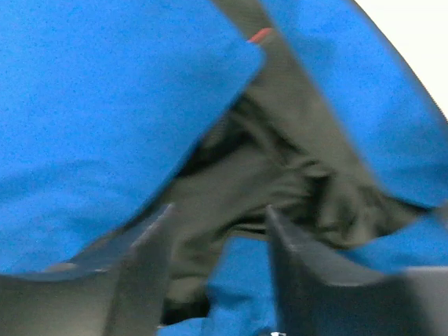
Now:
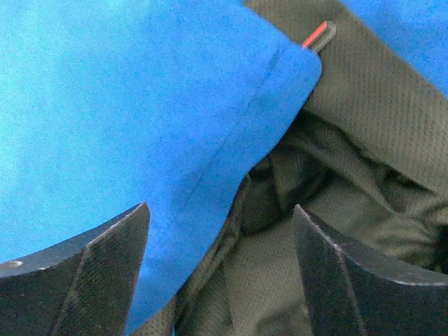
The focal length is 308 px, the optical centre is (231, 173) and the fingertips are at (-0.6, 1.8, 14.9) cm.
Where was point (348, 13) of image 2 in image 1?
[272, 23]
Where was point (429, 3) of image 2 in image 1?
[317, 25]
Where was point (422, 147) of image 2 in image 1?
[304, 123]
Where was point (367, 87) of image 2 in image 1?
[279, 78]
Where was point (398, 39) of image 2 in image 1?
[297, 46]
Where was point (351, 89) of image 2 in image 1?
[269, 78]
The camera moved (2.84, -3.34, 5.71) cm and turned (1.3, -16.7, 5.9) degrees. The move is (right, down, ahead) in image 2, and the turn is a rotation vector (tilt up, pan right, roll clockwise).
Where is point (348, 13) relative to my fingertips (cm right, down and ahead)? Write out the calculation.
Match in image 1: (272, 23)
Lens distortion: too large to triangulate
Depth ≈ 15.6 cm
Right of the camera = (x - centre x) · depth / focal length = (348 - 231) · 15.6 / 308 = 5.9 cm
Down from the camera = (y - centre y) · depth / focal length = (13 - 173) · 15.6 / 308 = -8.1 cm
Offset = (right, down, depth) - fingertips = (5.9, -8.1, 15.6) - (-0.6, 1.8, 14.9) = (6.5, -9.9, 0.7) cm
Is that point where the fingertips would close? no
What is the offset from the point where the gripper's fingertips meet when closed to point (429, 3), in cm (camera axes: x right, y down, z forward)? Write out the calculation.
Match in image 1: (317, 25)
Lens distortion: too large to triangulate
Depth ≈ 14.5 cm
Right of the camera = (x - centre x) · depth / focal length = (429 - 231) · 14.5 / 308 = 9.3 cm
Down from the camera = (y - centre y) · depth / focal length = (3 - 173) · 14.5 / 308 = -8.0 cm
Offset = (right, down, depth) - fingertips = (9.3, -8.0, 14.5) - (-0.6, 1.8, 14.9) = (9.9, -9.8, -0.4) cm
Is that point where the fingertips would close? no
